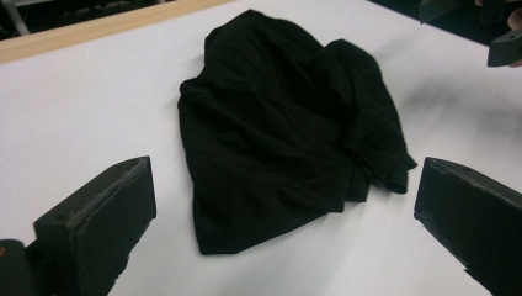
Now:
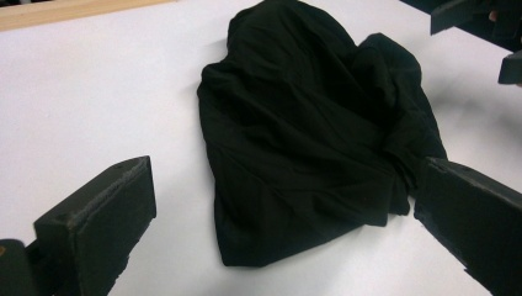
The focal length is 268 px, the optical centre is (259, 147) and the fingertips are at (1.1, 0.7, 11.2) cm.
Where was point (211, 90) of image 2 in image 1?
[188, 103]
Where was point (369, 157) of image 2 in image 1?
[330, 152]
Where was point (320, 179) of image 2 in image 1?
[285, 175]
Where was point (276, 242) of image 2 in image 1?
[246, 231]
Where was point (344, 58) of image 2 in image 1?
[306, 65]
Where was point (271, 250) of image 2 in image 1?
[242, 239]
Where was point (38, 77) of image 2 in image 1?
[35, 102]
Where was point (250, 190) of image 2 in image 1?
[223, 188]
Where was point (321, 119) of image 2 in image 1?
[285, 121]
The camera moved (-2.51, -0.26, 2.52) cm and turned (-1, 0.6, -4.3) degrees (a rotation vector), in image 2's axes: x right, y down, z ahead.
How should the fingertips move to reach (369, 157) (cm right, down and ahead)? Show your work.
Same point in image 1: (330, 152)
Lens distortion: small
Corrected for the turn = (330, 152) rotated by (1, -0.6, 4.3) degrees = (327, 153)
Parallax in x = 327 - 369 = -42 px
Pixels from centre = 327 - 259 = 68 px
Depth = (focal length × move right - pixels from centre × move ahead) / parallax = (268 × (-2.51) - 68 × 2.52) / (-42) = (-672.68 - 171.36) / (-42) = -844.04 / (-42) = 20.1 cm
Right of the camera = (x - centre x) × depth / focal length = (369 - 259) × 20.1 / 268 = 8.2 cm
Down from the camera = (y - centre y) × depth / focal length = (157 - 147) × 20.1 / 268 = 0.8 cm
Offset = (right, down, depth) - fingertips = (8.2, 0.8, 20.1) - (1.1, 0.7, 11.2) = (7.1, 0.1, 8.9) cm
If I closed now, would that point be between the fingertips? no
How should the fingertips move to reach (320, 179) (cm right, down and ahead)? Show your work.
Same point in image 1: (285, 175)
Lens distortion: small
Corrected for the turn = (285, 175) rotated by (1, -0.6, 4.3) degrees = (280, 172)
Parallax in x = 280 - 320 = -40 px
Pixels from centre = 280 - 259 = 21 px
Depth = (focal length × move right - pixels from centre × move ahead) / parallax = (268 × (-2.51) - 21 × 2.52) / (-40) = (-672.68 - 52.92) / (-40) = -725.6 / (-40) = 18.1 cm
Right of the camera = (x - centre x) × depth / focal length = (320 - 259) × 18.1 / 268 = 4.1 cm
Down from the camera = (y - centre y) × depth / focal length = (179 - 147) × 18.1 / 268 = 2.2 cm
Offset = (right, down, depth) - fingertips = (4.1, 2.2, 18.1) - (1.1, 0.7, 11.2) = (3.0, 1.5, 6.9) cm
If I closed now, would that point be between the fingertips? no
